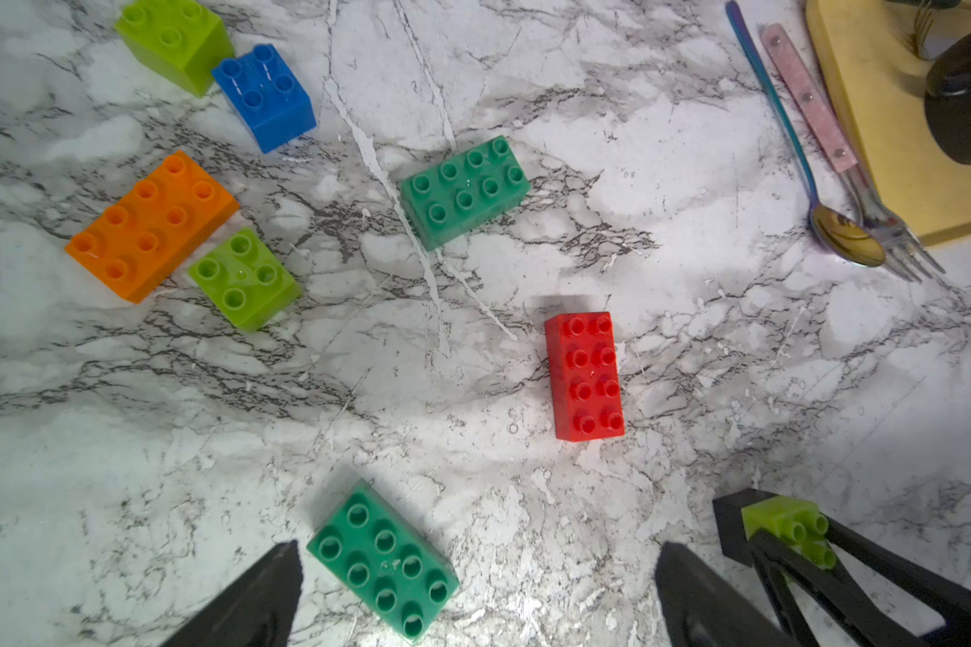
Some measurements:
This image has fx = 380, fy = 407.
[INFO] required TCP move to reach the fork @ 895,236: right by 0.316m; up by 0.029m; forward by 0.226m
